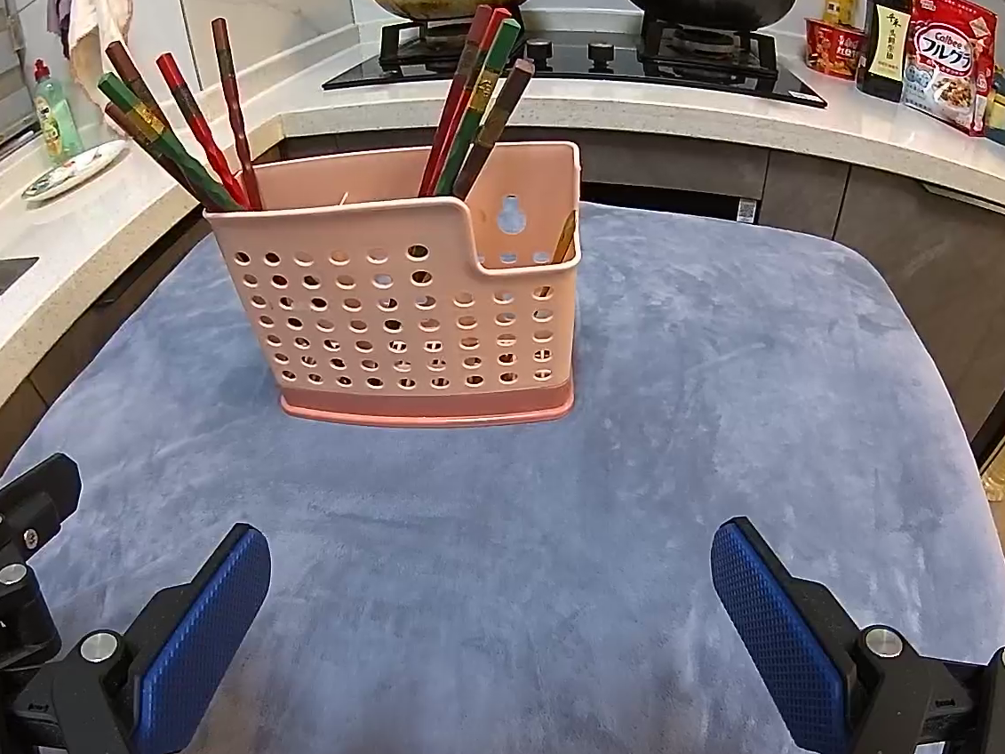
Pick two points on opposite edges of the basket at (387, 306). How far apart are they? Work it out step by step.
Physical span ≈ 15.9 cm
Edge pixels: (391, 149), (404, 425)
Span in the image = sqrt((404 - 391)^2 + (425 - 149)^2) = 276 px
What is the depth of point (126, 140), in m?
0.729
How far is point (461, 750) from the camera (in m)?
0.193
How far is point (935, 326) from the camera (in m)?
0.686
